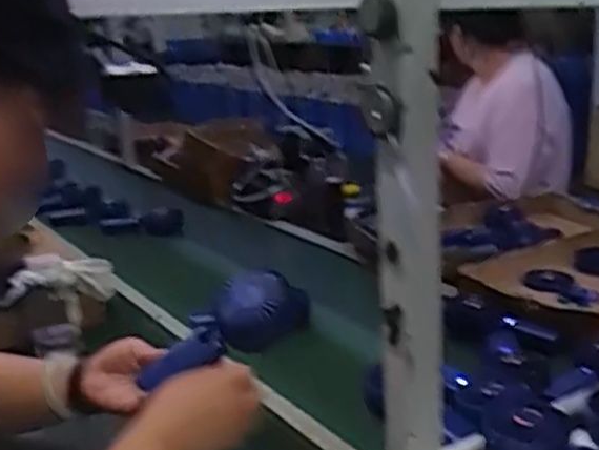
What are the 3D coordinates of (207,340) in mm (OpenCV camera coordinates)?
(-96, 120, 855)

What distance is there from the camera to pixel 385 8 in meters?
0.66

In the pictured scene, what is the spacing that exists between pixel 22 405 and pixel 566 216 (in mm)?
1428

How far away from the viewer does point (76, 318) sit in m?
1.24

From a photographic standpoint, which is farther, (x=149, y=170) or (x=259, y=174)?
(x=149, y=170)

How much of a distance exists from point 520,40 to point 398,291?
1870 millimetres

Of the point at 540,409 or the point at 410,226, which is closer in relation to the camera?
the point at 410,226

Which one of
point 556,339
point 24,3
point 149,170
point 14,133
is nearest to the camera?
point 24,3

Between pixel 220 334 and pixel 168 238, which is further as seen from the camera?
pixel 168 238

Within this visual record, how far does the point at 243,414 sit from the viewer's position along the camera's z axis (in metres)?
0.73

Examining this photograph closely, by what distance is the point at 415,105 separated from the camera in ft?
2.15

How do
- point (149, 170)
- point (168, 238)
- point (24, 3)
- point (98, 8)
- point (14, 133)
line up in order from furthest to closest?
point (149, 170), point (168, 238), point (98, 8), point (14, 133), point (24, 3)

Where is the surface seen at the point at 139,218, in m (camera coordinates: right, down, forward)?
(-0.413, -0.017, 2.135)

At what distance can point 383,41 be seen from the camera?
0.67 meters

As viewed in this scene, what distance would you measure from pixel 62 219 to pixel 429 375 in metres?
1.75

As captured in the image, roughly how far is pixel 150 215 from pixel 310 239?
0.50 m

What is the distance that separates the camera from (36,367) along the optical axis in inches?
37.17

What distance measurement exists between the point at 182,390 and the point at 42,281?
509 mm

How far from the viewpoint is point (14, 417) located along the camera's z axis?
0.94 m

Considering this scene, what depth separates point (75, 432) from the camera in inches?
37.63

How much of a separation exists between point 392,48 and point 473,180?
185.7 cm

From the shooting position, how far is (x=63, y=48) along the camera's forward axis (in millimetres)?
677

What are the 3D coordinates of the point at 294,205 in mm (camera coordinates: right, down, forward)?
(-12, -50, 2106)
